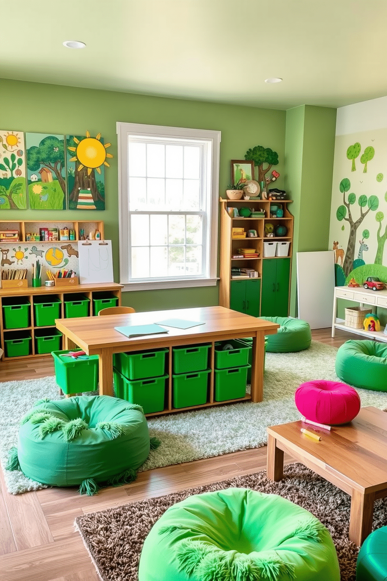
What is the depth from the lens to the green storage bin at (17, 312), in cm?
487.5
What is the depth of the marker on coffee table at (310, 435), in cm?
254.5
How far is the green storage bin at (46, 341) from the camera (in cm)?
508.6
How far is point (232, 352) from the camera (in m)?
3.777
